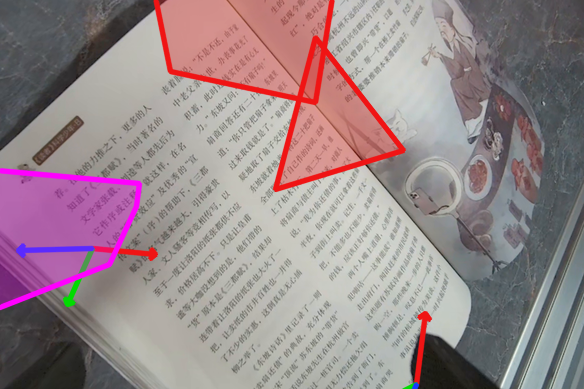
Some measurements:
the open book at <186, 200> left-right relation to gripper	left
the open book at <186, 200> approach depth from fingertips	0.09 m
